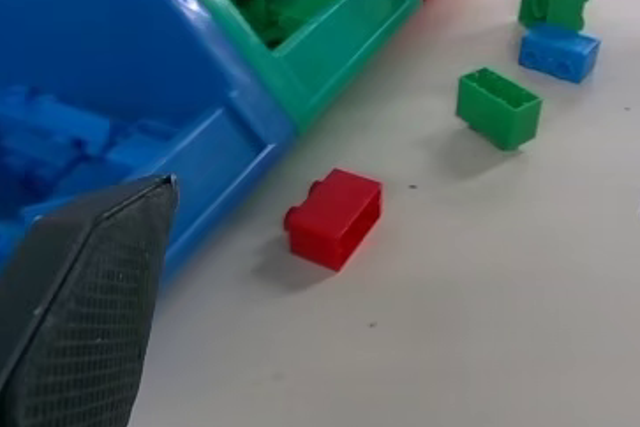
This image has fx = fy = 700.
Question: Estimate the physical length of the green block @ (498, 108) from the picture.
[a] 71 mm
[b] 36 mm
Answer: [b]

Question: Estimate the physical length of the blue block @ (558, 52) from the picture.
[a] 35 mm
[b] 62 mm
Answer: [a]

Question: Estimate the physical length of the red block @ (341, 210) from the picture.
[a] 36 mm
[b] 53 mm
Answer: [a]

Question: Which would the camera see as farther away: the blue block @ (558, 52) or the green block @ (498, 108)?
[a] the blue block
[b] the green block
Answer: [a]

Question: Tell me the distance between the camera and the red block @ (341, 210).
[a] 349 mm
[b] 233 mm
Answer: [b]

